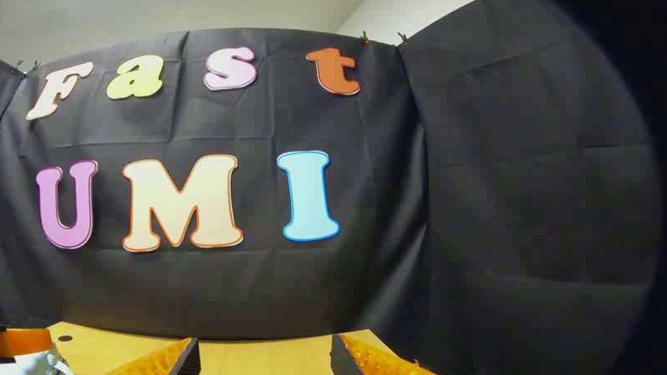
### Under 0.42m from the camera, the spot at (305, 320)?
nope

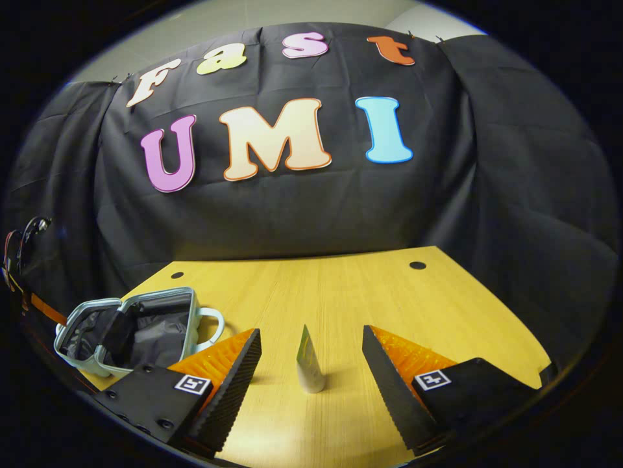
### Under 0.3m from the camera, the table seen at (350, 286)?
nope

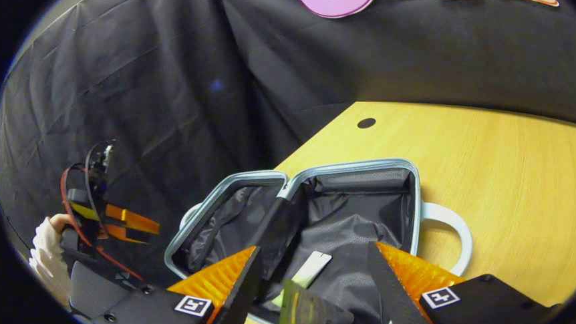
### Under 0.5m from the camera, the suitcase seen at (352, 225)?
yep

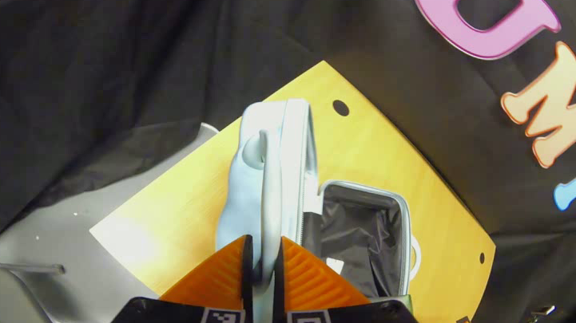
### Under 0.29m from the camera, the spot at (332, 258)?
nope

